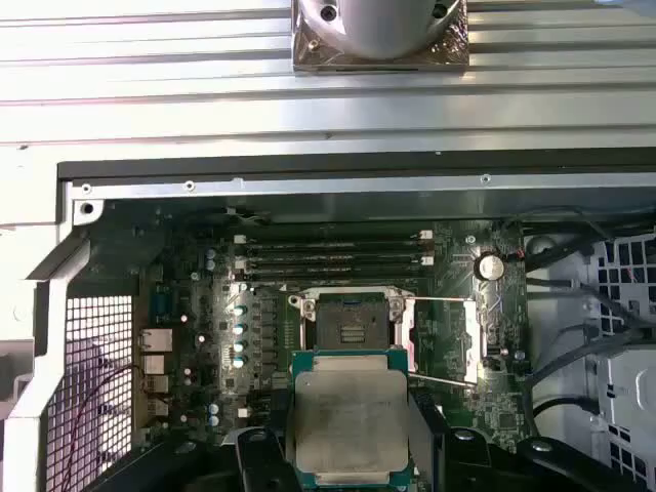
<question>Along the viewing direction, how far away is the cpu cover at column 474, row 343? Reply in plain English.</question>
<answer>Its depth is about 286mm.</answer>
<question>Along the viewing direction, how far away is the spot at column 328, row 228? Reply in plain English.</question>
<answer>Its depth is about 336mm.</answer>
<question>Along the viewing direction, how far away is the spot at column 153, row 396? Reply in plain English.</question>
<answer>Its depth is about 314mm.</answer>
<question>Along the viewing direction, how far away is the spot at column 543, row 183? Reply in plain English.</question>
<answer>Its depth is about 187mm.</answer>
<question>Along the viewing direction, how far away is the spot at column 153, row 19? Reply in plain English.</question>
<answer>Its depth is about 376mm.</answer>
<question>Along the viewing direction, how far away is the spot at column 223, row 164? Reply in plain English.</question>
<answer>Its depth is about 190mm.</answer>
